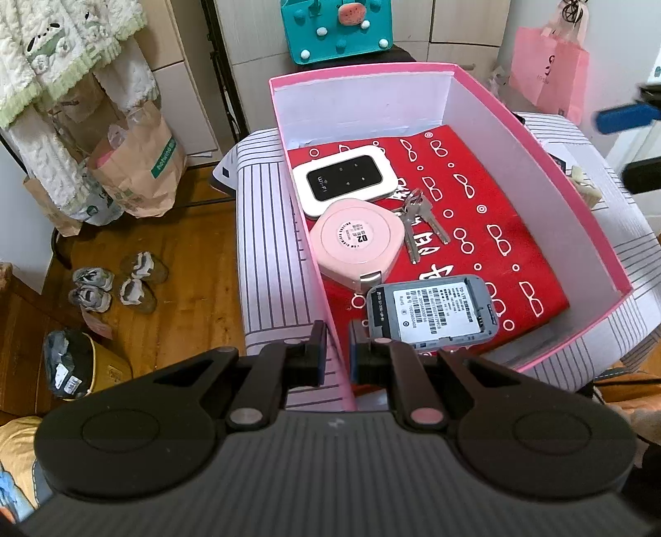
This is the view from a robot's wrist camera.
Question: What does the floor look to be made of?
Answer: The floor looks like wood.

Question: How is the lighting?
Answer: The scene is brightly and fairly evenly lit, with most objects easy to see.

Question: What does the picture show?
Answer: A black gripper points at an open pink-edged box on a striped cloth, holding keys, a pink tape measure, a white device and a hard drive on red patterned fabric, with shoes and bags in the room behind.

Question: Please report the distance between the lens and pixel [561, 155]. Give it in inches. Number only.
Answer: 14.4

Question: Estimate how far from the lens the pink box located at [488, 112] is. Give it in inches. Number only.
Answer: 10.1

